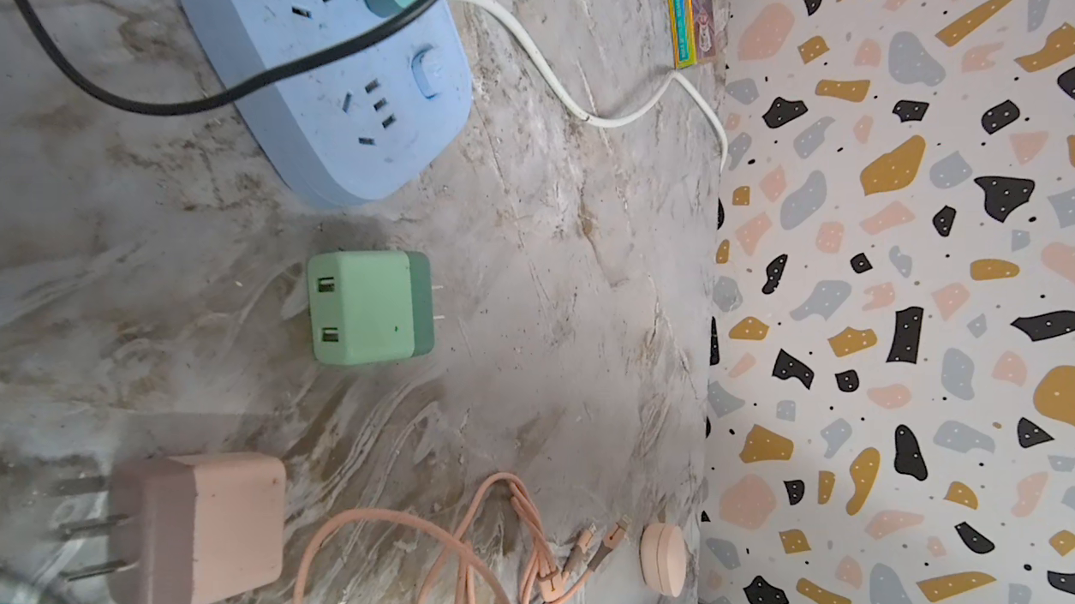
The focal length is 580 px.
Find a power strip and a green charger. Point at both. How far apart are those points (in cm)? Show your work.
Power strip: pixel (355, 124), depth ≈ 20.5 cm
Green charger: pixel (366, 289), depth ≈ 21.8 cm
Gap in the image plane ≈ 5.4 cm
Depth gap = 21.8 - 20.5 = 1.3 cm
Total distance = √(gap in the image plane² + depth gap²) = √(5.4² + 1.3²) = 5.6 cm
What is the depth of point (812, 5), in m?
0.627
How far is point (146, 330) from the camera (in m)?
0.182
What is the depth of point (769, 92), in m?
0.648
